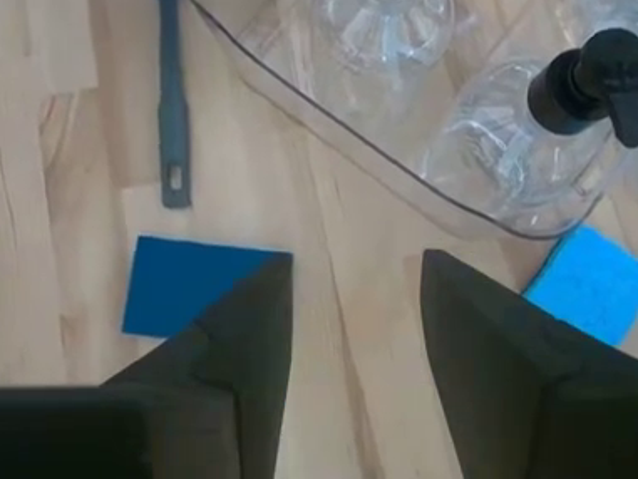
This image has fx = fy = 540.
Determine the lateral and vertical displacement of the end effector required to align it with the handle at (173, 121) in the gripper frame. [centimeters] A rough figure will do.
11 centimeters to the left, 4 centimeters down.

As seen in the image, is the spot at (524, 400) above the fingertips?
No.

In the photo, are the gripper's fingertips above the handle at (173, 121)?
No.

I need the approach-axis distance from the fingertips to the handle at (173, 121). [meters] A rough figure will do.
0.28 meters.

